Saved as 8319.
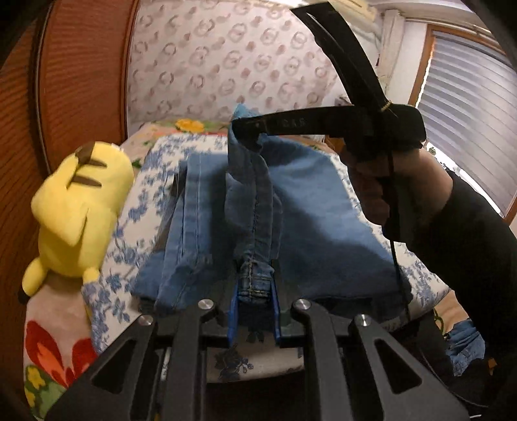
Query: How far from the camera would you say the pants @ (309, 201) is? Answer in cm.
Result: Depth: 25.7 cm.
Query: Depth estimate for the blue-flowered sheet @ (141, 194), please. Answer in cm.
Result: Depth: 25.6 cm.
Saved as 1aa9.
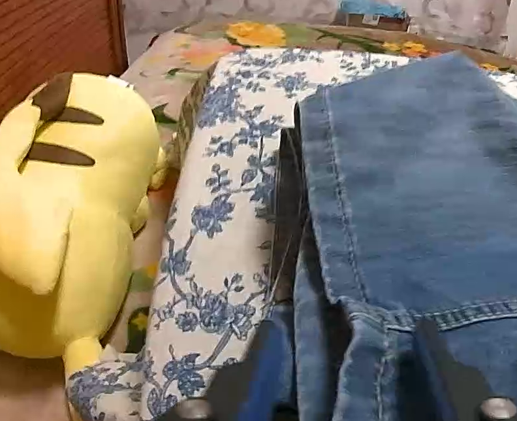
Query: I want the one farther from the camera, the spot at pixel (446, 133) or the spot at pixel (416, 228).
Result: My answer is the spot at pixel (446, 133).
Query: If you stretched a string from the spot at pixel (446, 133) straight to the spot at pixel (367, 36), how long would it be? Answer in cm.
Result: 133.9 cm or so.
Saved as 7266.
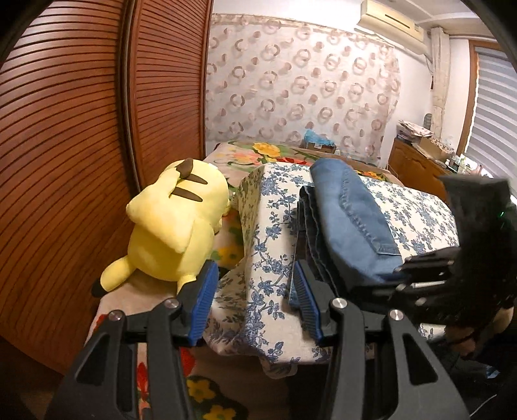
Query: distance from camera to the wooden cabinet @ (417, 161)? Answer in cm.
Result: Close to 152.9 cm.
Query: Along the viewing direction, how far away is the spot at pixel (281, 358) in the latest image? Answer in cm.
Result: 16.2 cm or so.
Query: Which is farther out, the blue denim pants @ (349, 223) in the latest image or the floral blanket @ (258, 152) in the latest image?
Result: That's the floral blanket.
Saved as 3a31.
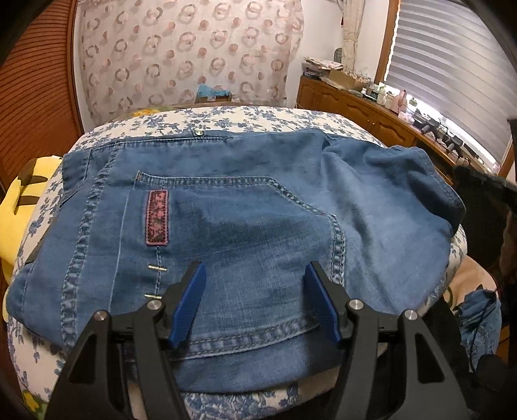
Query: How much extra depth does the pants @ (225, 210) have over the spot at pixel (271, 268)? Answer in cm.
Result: About 2.1 cm further away.
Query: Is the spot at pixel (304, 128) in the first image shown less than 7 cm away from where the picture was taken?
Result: nope
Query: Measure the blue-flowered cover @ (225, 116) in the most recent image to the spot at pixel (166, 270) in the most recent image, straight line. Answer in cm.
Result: About 32.6 cm, straight-line.
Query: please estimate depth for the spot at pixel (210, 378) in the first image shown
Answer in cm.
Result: Looks like 11.7 cm.
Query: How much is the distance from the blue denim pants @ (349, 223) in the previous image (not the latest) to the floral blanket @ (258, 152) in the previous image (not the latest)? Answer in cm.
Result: That's roughly 119.7 cm.
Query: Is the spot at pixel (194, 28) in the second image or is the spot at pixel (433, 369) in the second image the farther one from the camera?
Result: The more distant is the spot at pixel (194, 28) in the second image.
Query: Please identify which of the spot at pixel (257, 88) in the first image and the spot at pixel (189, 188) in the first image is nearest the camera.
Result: The spot at pixel (189, 188) in the first image.
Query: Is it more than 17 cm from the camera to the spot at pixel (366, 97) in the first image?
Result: nope
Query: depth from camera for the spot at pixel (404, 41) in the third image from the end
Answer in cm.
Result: Around 134.6 cm.
